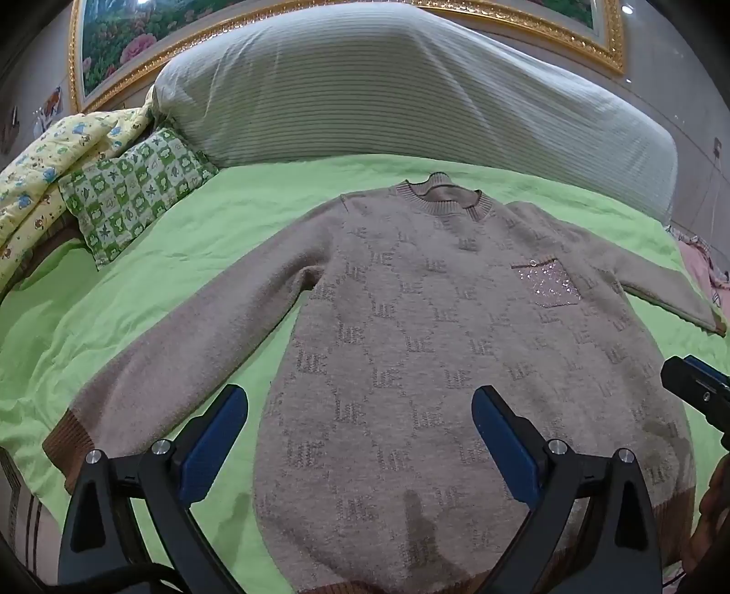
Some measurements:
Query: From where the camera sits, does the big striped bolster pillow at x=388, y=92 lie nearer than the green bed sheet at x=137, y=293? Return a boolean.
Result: false
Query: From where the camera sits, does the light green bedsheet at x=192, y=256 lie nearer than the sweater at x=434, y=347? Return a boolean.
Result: false
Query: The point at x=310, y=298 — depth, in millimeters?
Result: 278mm
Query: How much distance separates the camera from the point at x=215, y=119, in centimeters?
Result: 47.8cm
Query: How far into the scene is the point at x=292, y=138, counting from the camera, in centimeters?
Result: 51.0cm
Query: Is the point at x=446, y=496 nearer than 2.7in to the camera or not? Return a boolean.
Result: false
